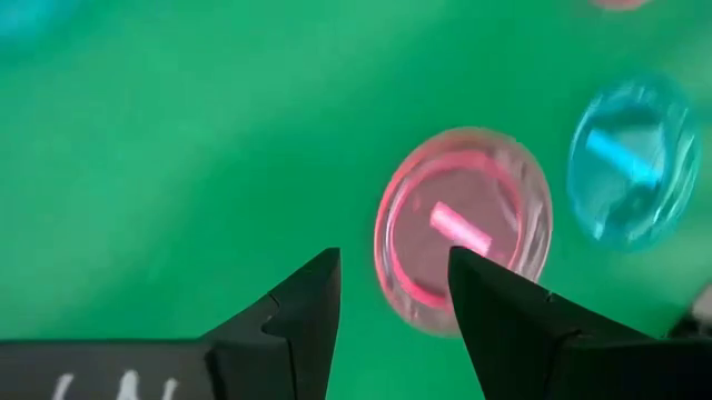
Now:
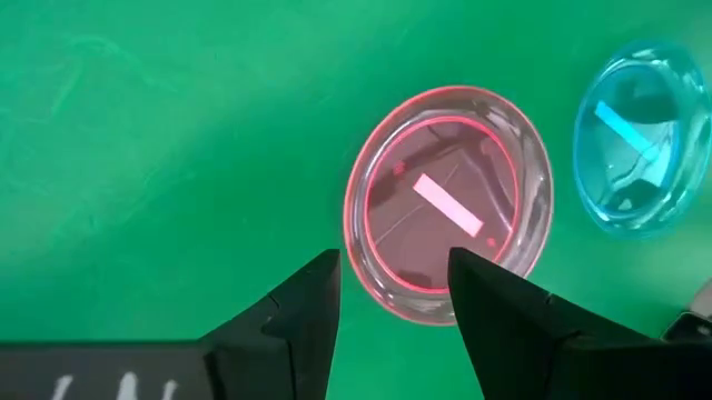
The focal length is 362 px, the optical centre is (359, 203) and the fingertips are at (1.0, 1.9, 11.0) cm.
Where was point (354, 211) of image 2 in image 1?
[383, 233]
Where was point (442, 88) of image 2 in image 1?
[454, 136]
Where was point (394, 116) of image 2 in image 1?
[416, 160]
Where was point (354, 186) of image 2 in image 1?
[383, 212]
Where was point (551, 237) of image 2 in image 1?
[552, 250]
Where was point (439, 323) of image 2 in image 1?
[455, 328]
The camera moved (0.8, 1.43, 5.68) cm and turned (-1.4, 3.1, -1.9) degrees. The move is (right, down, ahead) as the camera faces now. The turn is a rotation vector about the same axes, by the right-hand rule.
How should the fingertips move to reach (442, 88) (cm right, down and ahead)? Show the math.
In image 1: (454, 136)
Lens distortion: small
With the camera's turn undone = (454, 136) rotated by (1.4, -3.1, 1.9) degrees = (436, 131)
Parallax in y = 131 - 88 = 43 px
Pixels from centre = 131 - 203 = -72 px
Depth = (focal length * move down - pixels from centre * move ahead) / parallax = (362 * 1.43 - (-72) * 5.68) / 43 = (517.66 - (-408.96)) / 43 = 926.62 / 43 = 21.5 cm
Right of the camera = (x - centre x) * depth / focal length = (442 - 359) * 21.5 / 362 = 4.9 cm
Down from the camera = (y - centre y) * depth / focal length = (88 - 203) * 21.5 / 362 = -6.8 cm
Offset = (right, down, depth) - fingertips = (4.9, -6.8, 21.5) - (1.0, 1.9, 11.0) = (3.9, -8.7, 10.5) cm
Is that point where the fingertips would close? no
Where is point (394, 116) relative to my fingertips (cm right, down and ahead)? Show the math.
In image 1: (416, 160)
Lens distortion: small
With the camera's turn undone = (416, 160) rotated by (1.4, -3.1, 1.9) degrees = (398, 153)
Parallax in y = 153 - 116 = 37 px
Pixels from centre = 153 - 203 = -50 px
Depth = (focal length * move down - pixels from centre * move ahead) / parallax = (362 * 1.43 - (-50) * 5.68) / 37 = (517.66 - (-284)) / 37 = 801.66 / 37 = 21.7 cm
Right of the camera = (x - centre x) * depth / focal length = (394 - 359) * 21.7 / 362 = 2.1 cm
Down from the camera = (y - centre y) * depth / focal length = (116 - 203) * 21.7 / 362 = -5.2 cm
Offset = (right, down, depth) - fingertips = (2.1, -5.2, 21.7) - (1.0, 1.9, 11.0) = (1.1, -7.1, 10.7) cm
Is that point where the fingertips would close? no
